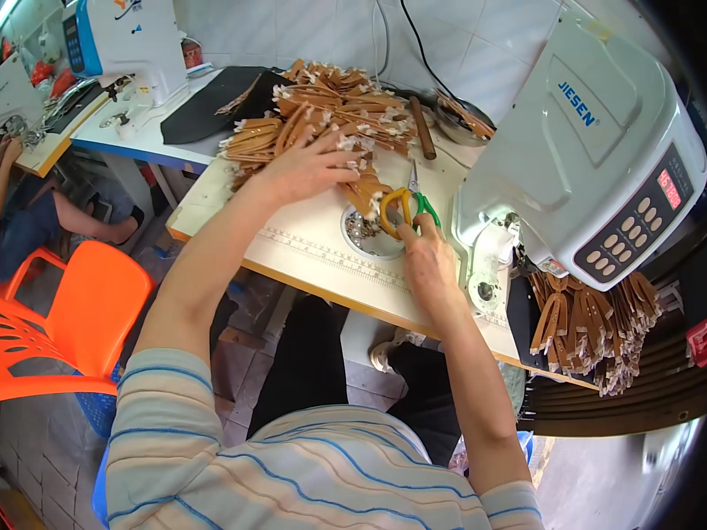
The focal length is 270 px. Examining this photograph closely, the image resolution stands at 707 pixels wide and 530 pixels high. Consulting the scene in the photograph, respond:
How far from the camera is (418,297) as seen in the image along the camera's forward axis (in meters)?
0.325

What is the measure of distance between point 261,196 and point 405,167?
0.280m

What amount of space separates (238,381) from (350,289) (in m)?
0.809

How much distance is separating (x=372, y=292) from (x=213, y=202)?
274mm

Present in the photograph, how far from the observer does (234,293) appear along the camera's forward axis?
3.438 ft

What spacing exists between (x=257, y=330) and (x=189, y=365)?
846mm

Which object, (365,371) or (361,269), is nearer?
(361,269)

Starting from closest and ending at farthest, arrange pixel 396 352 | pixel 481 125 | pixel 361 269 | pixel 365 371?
pixel 361 269 → pixel 481 125 → pixel 396 352 → pixel 365 371

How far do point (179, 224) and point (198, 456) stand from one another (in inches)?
12.99

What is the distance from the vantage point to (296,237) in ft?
1.225

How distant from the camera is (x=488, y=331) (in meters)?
0.371

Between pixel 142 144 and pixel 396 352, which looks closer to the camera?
pixel 142 144

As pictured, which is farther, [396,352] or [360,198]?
[396,352]

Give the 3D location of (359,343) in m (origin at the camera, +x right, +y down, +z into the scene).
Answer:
(0.027, 0.296, 1.009)

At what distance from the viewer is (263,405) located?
46.8 centimetres

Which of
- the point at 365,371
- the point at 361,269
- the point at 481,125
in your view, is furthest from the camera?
the point at 365,371

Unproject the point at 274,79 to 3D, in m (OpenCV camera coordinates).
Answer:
(-0.117, -0.304, 0.355)

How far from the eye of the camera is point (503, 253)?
1.311ft

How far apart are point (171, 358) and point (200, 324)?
0.220 feet

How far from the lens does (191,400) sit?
6.38 inches

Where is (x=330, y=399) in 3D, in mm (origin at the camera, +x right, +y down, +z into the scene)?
(-40, 276, 514)

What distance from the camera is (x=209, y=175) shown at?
0.388 metres

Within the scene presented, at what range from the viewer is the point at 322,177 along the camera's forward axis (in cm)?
36.3
